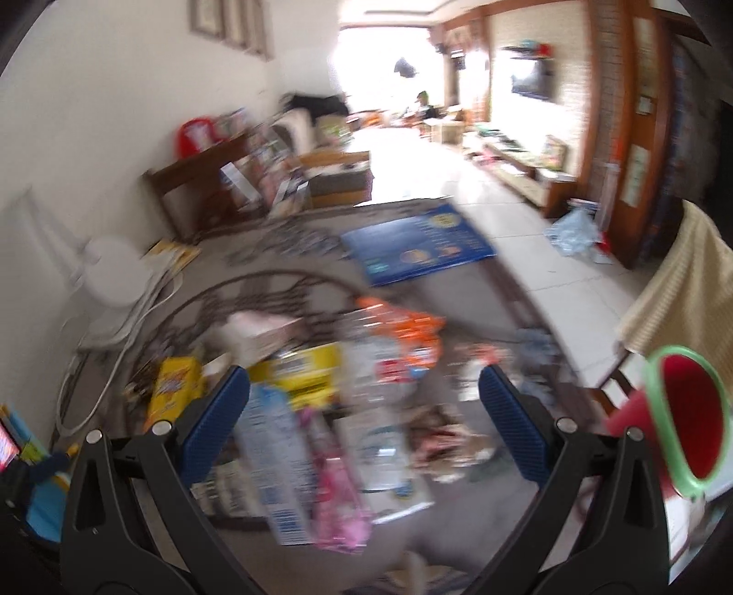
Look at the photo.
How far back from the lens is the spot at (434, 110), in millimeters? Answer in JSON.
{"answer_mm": 4020}

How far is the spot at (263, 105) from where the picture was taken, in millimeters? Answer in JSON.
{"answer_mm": 2006}

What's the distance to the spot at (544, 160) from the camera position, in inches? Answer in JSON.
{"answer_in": 88}

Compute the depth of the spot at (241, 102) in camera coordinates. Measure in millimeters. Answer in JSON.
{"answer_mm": 1459}

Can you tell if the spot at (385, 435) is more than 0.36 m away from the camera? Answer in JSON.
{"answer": false}

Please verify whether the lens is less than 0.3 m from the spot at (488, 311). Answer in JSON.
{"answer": false}

